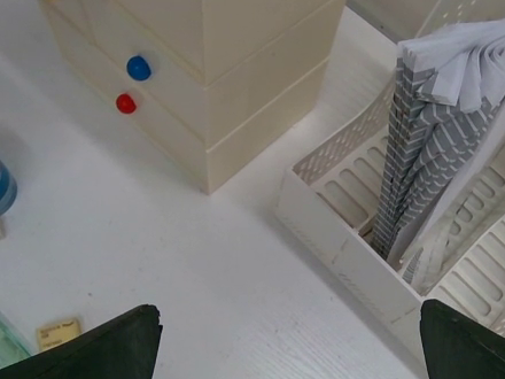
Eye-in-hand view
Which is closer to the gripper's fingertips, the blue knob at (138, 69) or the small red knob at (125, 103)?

The nearer one: the blue knob.

